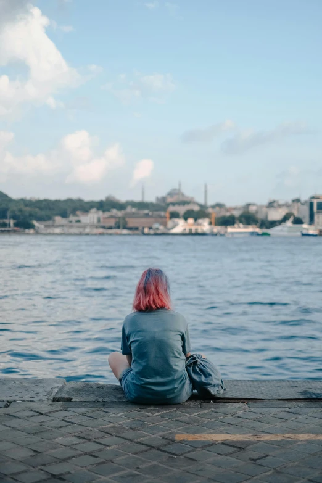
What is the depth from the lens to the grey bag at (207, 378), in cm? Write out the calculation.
Opposite edges: (195, 354), (211, 397)
Real size across the view ≈ 33.2 cm
Size in pixels = √((211 - 195)² + (397 - 354)²) = 46 px
Focal length ≈ 630 px
Depth = focal length × real size / size in pixels = 630 × 33.2 / 46 = 454.7 cm
